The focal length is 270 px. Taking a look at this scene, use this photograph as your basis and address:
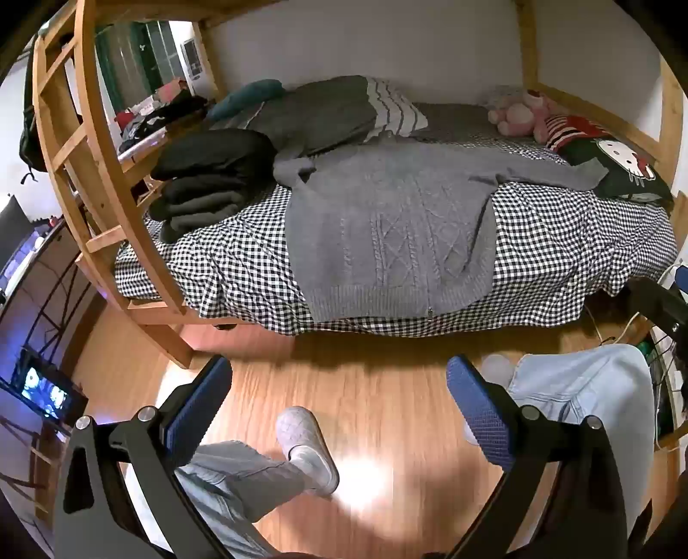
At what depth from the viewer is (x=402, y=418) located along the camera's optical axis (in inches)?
27.14

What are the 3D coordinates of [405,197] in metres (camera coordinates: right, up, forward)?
(0.131, 0.187, 0.521)

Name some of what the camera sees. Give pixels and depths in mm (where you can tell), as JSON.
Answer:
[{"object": "pink plush", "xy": [521, 111], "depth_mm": 718}, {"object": "Hello Kitty pillow", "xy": [619, 168]}, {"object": "checked bed", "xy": [558, 240], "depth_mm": 447}, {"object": "grey cable-knit zip cardigan", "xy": [399, 228]}, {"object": "wooden ladder", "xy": [86, 172]}]

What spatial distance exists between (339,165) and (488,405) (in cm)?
71.3

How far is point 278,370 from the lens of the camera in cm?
86.0

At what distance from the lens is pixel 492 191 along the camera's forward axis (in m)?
0.501

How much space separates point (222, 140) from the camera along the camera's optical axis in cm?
56.3

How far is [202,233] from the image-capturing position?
580 mm

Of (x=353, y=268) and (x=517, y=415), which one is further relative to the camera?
(x=353, y=268)

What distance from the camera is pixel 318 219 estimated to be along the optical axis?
1.690 feet

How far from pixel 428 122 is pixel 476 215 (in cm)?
68.9

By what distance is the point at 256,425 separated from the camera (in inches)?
29.00

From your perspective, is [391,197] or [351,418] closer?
[391,197]

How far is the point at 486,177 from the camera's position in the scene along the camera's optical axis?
1.633ft

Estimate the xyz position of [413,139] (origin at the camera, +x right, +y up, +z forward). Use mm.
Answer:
(248, 512, 798)

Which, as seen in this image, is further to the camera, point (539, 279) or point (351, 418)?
point (351, 418)

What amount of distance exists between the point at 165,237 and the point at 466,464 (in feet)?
3.335

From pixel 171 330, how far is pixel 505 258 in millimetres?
1097
